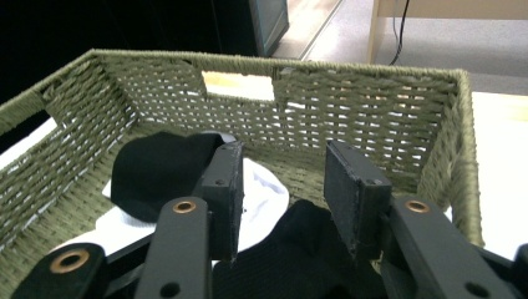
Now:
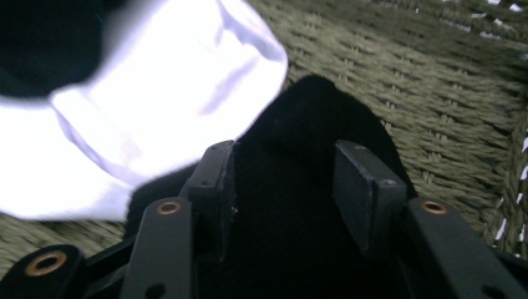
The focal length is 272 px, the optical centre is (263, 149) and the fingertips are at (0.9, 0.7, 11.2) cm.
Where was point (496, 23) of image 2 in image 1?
[396, 164]
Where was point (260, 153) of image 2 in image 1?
[278, 244]
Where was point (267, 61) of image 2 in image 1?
[277, 194]
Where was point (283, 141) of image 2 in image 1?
[290, 237]
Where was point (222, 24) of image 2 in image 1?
[253, 178]
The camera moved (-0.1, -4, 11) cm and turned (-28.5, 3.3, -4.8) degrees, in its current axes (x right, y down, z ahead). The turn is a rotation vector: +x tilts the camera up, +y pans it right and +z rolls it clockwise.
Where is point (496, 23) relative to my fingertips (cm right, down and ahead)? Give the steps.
In image 1: (396, 164)
Lens distortion: small
With the camera's turn undone = (396, 164) rotated by (28.5, -3.3, 4.8) degrees = (392, 34)
Disparity in x = 392 - 496 = -104 px
Pixels from centre = 392 - 263 = 129 px
Depth = (focal length * move right - pixels from centre * move ahead) / disparity = (272 * (-0.1) - 129 * 11) / (-104) = (-27.2 - 1419) / (-104) = -1446.2 / (-104) = 13.9 cm
Right of the camera = (x - centre x) * depth / focal length = (496 - 263) * 13.9 / 272 = 11.9 cm
Down from the camera = (y - centre y) * depth / focal length = (23 - 149) * 13.9 / 272 = -6.4 cm
Offset = (right, down, depth) - fingertips = (11.9, -6.4, 13.9) - (0.9, 0.7, 11.2) = (11.0, -7.1, 2.7) cm
If I closed now, would that point be between the fingertips? no
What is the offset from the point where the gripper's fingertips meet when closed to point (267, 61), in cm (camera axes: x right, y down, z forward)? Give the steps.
In image 1: (277, 194)
Lens distortion: small
With the camera's turn undone = (277, 194) rotated by (28.5, -3.3, 4.8) degrees = (263, 55)
Disparity in y = 55 - 61 = -6 px, too small to triangulate
Depth by eye: about 14.2 cm
Right of the camera = (x - centre x) * depth / focal length = (267 - 263) * 14.2 / 272 = 0.2 cm
Down from the camera = (y - centre y) * depth / focal length = (61 - 149) * 14.2 / 272 = -4.6 cm
Offset = (right, down, depth) - fingertips = (0.2, -4.6, 14.2) - (0.9, 0.7, 11.2) = (-0.7, -5.3, 3.0) cm
If I closed now, would that point be between the fingertips? no
